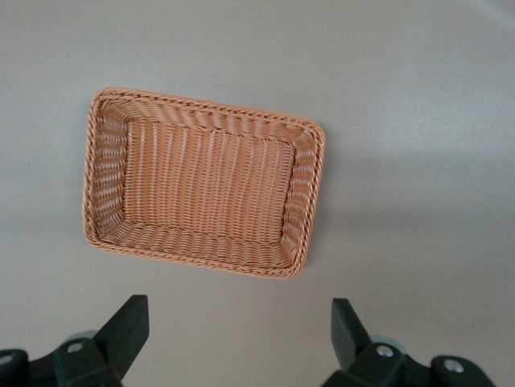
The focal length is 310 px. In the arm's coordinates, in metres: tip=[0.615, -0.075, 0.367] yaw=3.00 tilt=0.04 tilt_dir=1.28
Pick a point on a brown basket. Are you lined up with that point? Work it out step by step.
Brown basket: at (201, 183)
Spot straight below the gripper: (255, 206)
Offset right in the image ≈ -0.089 m
Offset up in the image ≈ 0.041 m
Image right, in the arm's axes = (cos(yaw), sin(yaw)) = (cos(3.00), sin(3.00)) = (-0.990, 0.141)
Image up, in the arm's axes = (-sin(yaw), cos(yaw)) = (-0.141, -0.990)
Move = offset right · image right + offset up · image up = -0.089 · (-0.990, 0.141) + 0.041 · (-0.141, -0.990) = (0.082, -0.053) m
New position = tip + move = (0.615, -0.075) + (0.082, -0.053) = (0.697, -0.128) m
Length of the move = √(0.082² + (-0.053)²) = 0.098 m
Lined up (within 0.02 m)? 0.098 ≥ 0.02, so no
